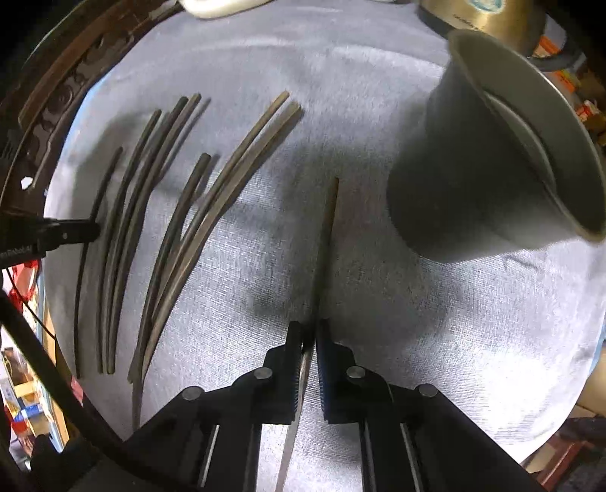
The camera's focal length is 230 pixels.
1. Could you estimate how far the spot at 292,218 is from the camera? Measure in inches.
5.2 inches
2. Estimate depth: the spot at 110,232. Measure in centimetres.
14.5 centimetres
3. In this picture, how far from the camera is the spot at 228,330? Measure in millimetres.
133 millimetres
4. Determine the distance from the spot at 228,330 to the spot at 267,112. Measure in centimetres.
14.8 centimetres
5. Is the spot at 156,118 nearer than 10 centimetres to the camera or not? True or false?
False
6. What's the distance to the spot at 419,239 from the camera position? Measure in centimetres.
10.9 centimetres
